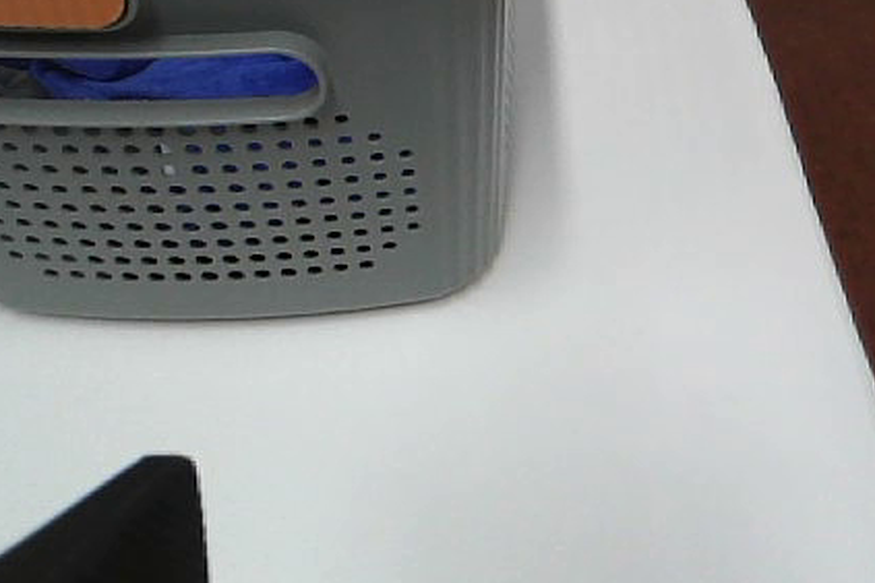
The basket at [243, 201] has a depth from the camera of 37.9 cm.
